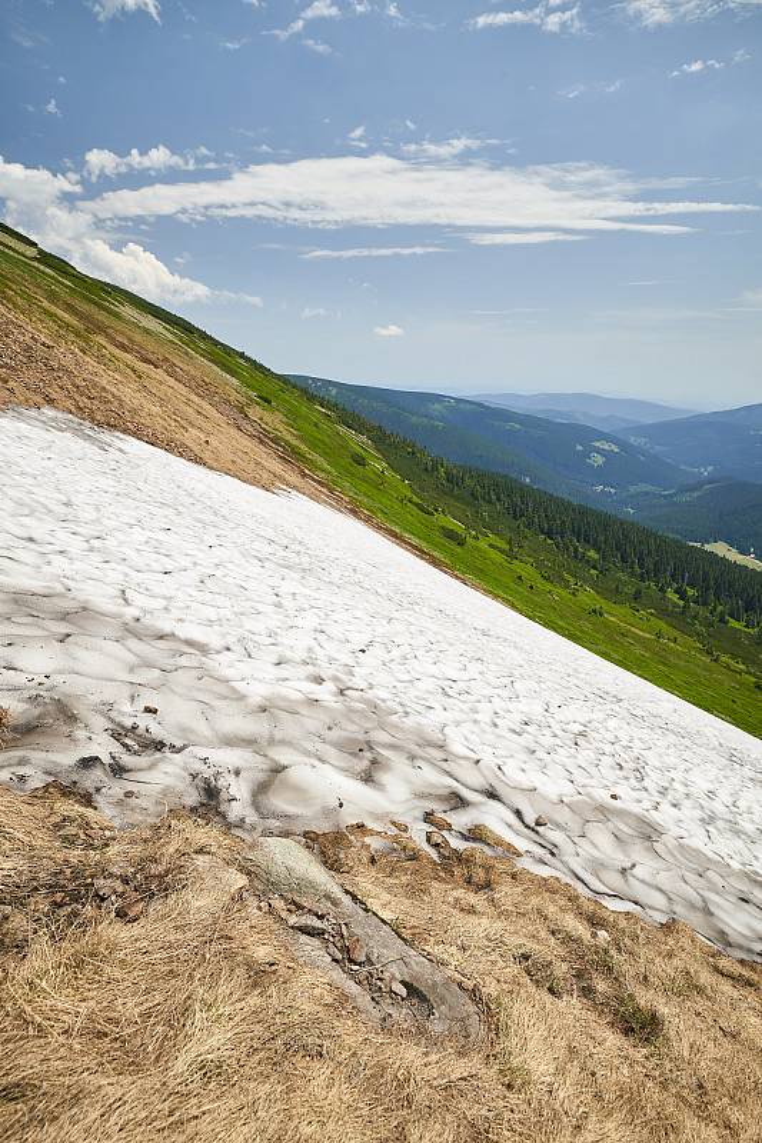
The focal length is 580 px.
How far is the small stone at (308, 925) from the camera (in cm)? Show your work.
Endpoints: (290, 918), (327, 932)
Physical size ≈ 36.1 cm
Size in the image = √((327 - 290)² + (932 - 918)²) = 40 px
Distance = focal length · physical size / size in the image = 580 · 36.1 / 40 = 523.5 cm
